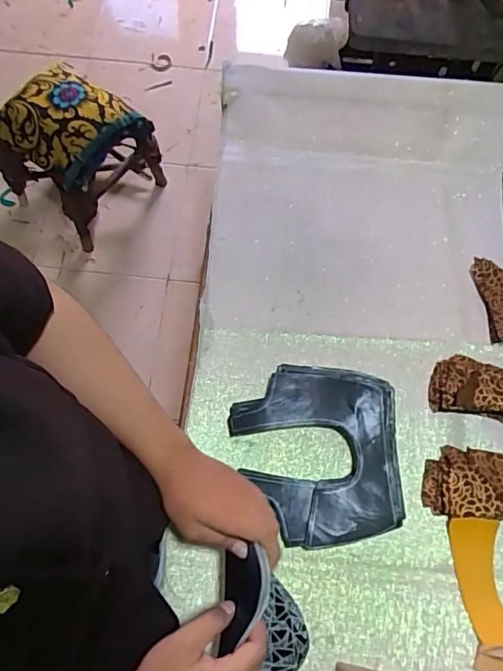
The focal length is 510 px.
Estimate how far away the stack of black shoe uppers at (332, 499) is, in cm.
56.8
